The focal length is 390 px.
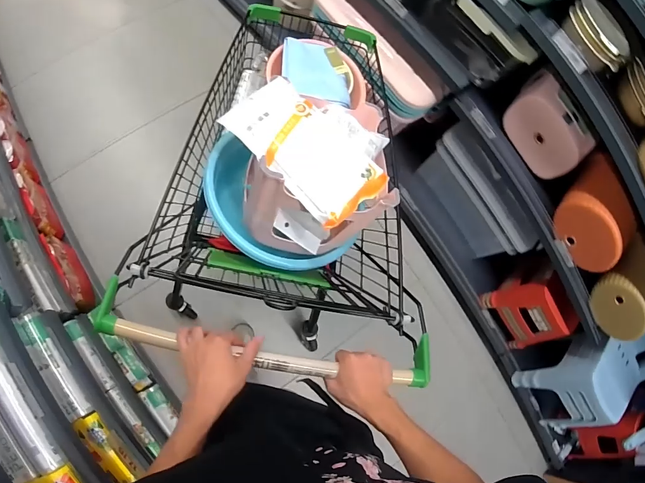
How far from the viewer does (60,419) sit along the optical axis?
1.626 feet

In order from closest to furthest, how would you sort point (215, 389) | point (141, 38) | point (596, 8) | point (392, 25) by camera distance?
point (215, 389) < point (596, 8) < point (392, 25) < point (141, 38)

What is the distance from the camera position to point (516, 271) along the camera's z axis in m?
1.378

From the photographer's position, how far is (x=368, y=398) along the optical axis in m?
0.534

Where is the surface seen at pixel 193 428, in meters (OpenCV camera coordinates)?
(-0.147, 0.233, 0.424)

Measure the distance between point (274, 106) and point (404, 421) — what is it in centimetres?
57.1

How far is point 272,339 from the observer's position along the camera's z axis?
1.504 metres

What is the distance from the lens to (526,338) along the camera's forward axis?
1.433 m

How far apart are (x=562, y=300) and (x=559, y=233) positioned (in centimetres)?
33.0

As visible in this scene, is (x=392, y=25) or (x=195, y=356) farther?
(x=392, y=25)

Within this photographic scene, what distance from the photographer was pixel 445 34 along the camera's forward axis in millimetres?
1059

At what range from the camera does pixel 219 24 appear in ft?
5.490

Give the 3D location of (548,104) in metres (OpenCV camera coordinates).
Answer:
(0.674, -0.365, 0.951)

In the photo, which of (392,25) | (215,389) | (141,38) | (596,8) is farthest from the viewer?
(141,38)

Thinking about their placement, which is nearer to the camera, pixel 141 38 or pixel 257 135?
pixel 257 135

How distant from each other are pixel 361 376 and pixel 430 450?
0.154m

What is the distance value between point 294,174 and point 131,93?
57.18 inches

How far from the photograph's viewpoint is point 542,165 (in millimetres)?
1030

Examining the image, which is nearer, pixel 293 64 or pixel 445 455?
pixel 445 455

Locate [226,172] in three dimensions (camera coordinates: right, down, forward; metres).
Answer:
(-0.224, -0.163, 0.899)

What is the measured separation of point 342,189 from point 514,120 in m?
0.728

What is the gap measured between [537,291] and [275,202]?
112.6 cm

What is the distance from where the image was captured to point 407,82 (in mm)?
1195
